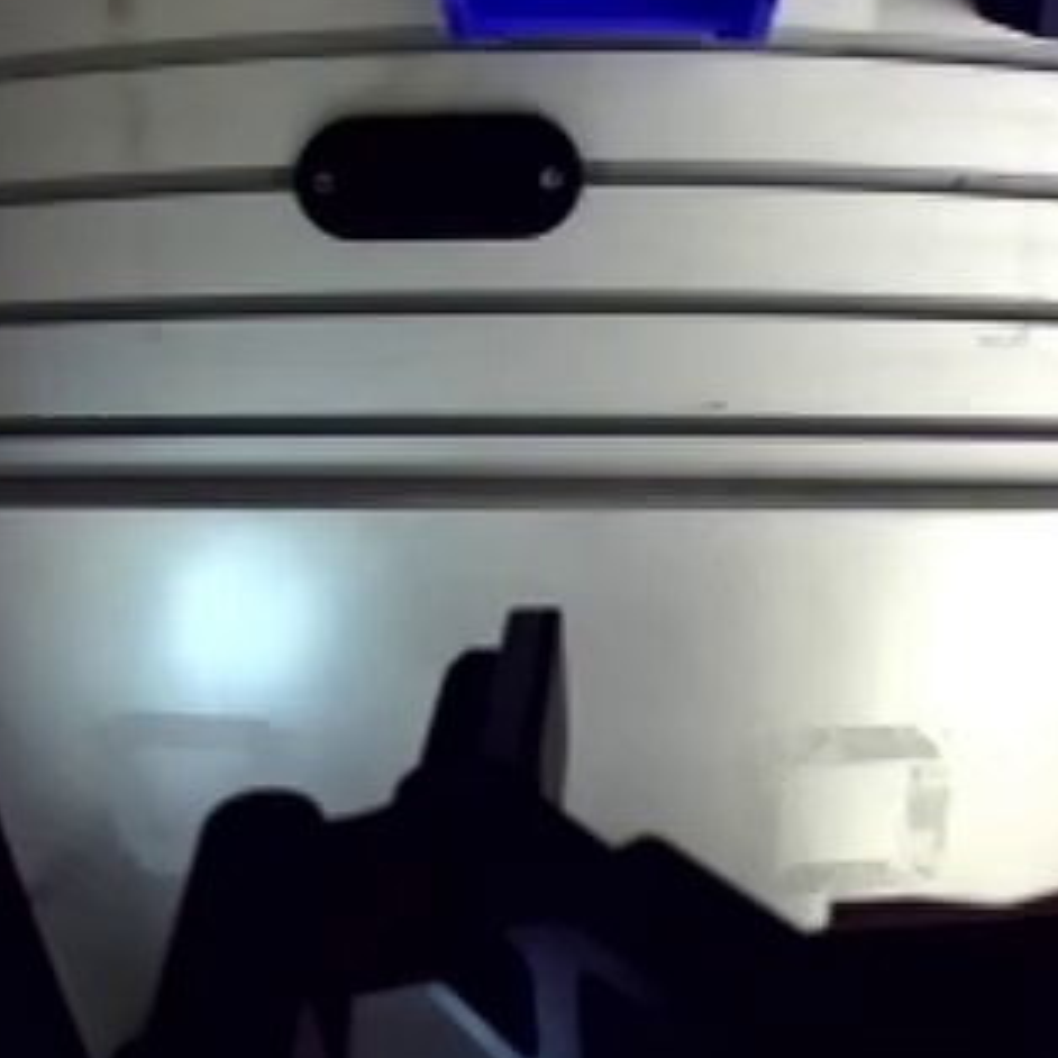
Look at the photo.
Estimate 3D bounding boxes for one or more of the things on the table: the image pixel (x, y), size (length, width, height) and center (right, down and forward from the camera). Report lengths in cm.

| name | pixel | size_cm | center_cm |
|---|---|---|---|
| black oval plate | [372, 176] | [10.3, 4.1, 2.1] | [-3.4, -12.7, 45.1] |

